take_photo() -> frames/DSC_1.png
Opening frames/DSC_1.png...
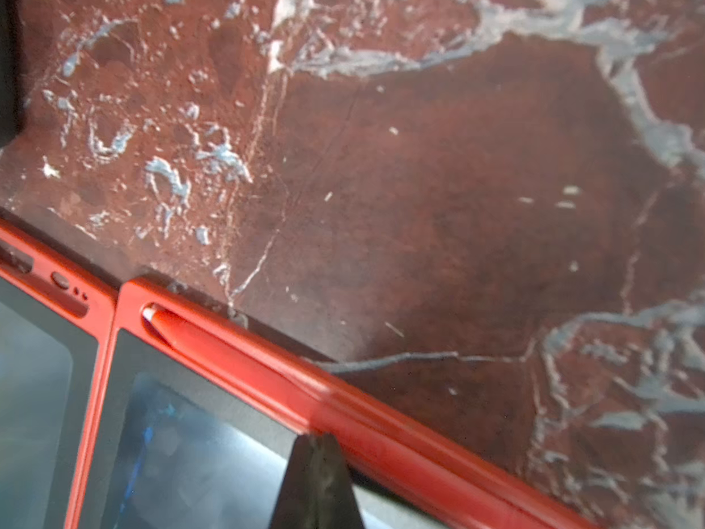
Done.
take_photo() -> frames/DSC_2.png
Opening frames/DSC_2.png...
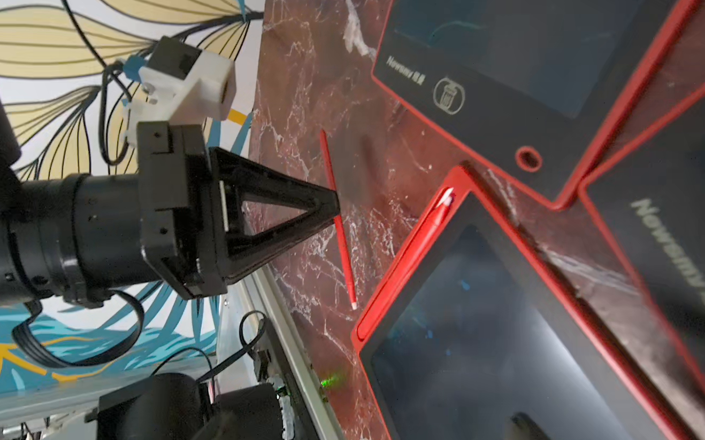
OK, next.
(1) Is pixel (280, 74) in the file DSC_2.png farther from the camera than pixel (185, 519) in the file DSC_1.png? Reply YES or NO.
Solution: YES.
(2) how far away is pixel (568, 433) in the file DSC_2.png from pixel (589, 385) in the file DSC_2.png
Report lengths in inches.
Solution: 0.8 inches.
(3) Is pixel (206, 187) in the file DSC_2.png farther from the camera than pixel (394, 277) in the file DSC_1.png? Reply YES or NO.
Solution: YES.
